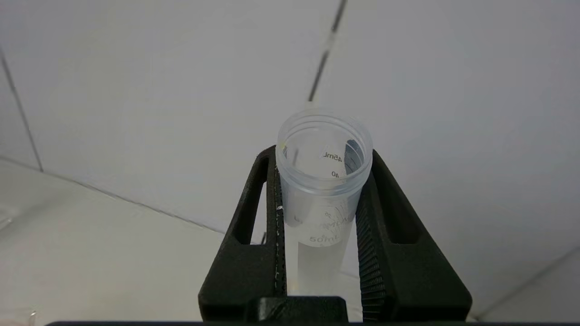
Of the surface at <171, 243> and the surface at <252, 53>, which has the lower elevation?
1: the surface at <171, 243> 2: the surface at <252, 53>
1
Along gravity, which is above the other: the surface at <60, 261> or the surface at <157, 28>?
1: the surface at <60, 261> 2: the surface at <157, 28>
2
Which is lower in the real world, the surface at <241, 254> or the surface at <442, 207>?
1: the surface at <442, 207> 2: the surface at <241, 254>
1
